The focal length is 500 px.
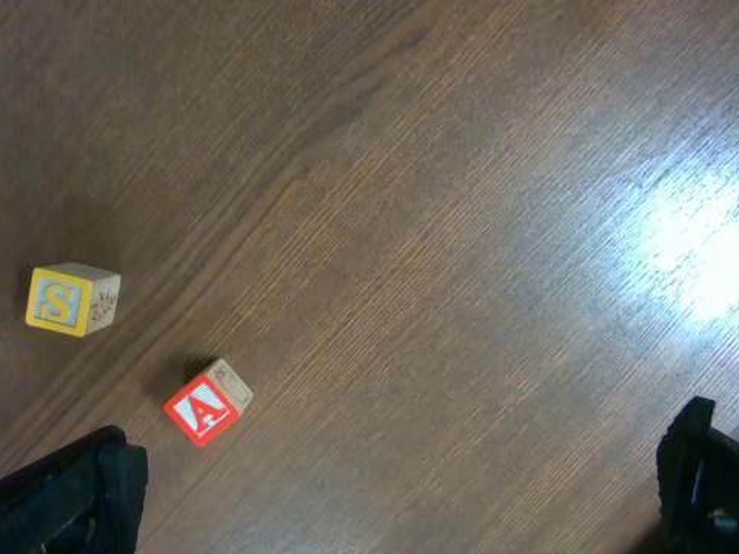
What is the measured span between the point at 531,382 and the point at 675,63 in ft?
0.648

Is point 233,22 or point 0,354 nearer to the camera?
point 233,22

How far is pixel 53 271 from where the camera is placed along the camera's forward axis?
0.255 m

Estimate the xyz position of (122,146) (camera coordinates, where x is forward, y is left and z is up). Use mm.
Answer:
(277, 137, 72)

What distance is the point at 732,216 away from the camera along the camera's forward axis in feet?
0.934

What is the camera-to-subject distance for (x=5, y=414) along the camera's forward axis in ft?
0.969

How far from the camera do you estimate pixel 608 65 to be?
27.4 centimetres

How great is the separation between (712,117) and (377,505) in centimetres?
29.9

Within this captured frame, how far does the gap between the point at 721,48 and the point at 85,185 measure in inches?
14.30

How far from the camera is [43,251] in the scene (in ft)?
0.931

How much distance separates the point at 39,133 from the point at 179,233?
93 millimetres

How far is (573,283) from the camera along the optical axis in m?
0.289

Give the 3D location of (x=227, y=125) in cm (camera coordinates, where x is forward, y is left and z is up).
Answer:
(27.6, 7.8, 8.4)

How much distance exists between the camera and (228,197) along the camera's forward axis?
281 millimetres

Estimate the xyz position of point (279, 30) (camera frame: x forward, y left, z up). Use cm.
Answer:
(27.0, 4.9, 13.4)

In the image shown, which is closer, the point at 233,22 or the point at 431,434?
the point at 233,22

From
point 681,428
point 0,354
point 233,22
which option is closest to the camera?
point 681,428

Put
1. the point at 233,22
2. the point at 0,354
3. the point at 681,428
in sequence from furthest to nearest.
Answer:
the point at 0,354 → the point at 233,22 → the point at 681,428

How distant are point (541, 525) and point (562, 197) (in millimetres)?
202

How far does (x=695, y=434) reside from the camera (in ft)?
0.277

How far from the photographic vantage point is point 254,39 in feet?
0.888

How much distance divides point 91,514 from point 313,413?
8.67 inches

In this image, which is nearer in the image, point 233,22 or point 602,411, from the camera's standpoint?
point 233,22
